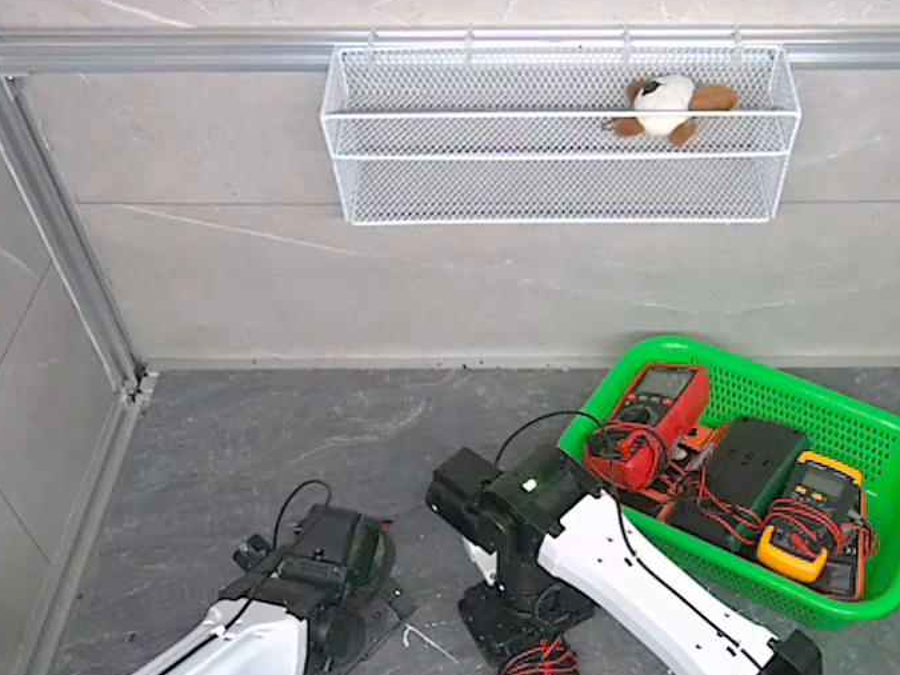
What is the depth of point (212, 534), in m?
1.072
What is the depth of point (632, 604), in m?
0.703
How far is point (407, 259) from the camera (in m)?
1.152
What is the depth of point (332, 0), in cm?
91.1
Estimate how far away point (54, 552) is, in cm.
111.2
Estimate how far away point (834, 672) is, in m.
0.961
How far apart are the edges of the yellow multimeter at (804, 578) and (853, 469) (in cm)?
13.4
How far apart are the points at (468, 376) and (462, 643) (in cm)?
37.1
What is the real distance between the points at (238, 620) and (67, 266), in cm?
67.0
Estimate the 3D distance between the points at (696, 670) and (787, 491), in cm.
35.7
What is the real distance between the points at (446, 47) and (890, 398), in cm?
67.4
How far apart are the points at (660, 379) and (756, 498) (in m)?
0.183
